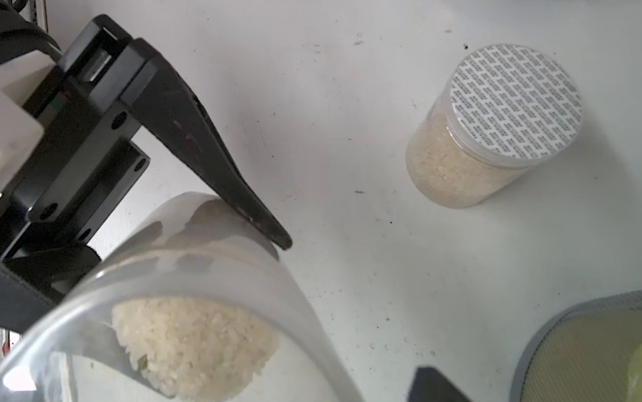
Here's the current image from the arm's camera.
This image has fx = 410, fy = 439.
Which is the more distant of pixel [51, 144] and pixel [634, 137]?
pixel [634, 137]
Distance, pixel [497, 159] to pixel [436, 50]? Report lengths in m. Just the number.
0.196
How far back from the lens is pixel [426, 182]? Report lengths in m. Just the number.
0.404
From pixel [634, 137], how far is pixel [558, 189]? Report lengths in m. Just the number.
0.092
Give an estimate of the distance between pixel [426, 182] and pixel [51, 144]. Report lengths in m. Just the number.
0.333
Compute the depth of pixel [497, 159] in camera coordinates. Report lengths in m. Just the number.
0.314
